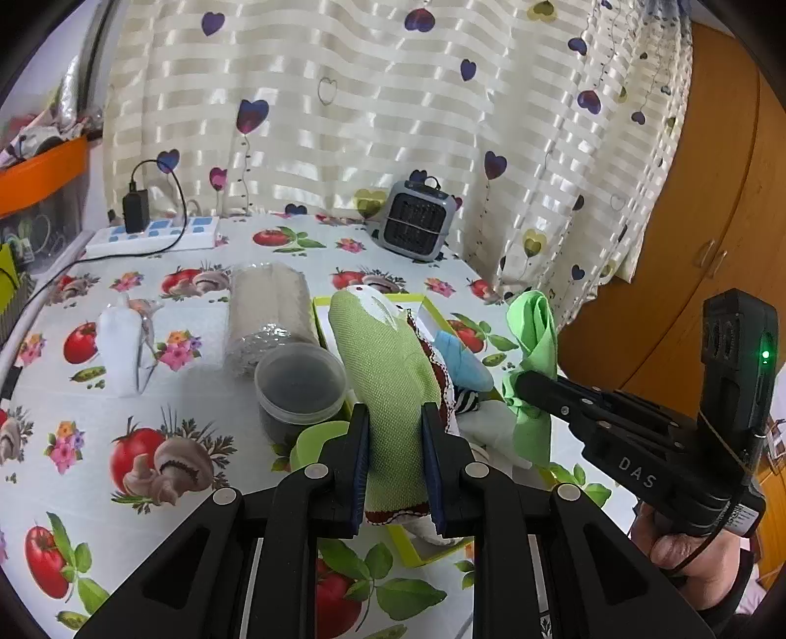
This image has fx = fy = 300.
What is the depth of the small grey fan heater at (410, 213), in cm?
52.0
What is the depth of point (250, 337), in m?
0.227
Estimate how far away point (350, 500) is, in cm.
7.2
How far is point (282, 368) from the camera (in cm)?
21.4
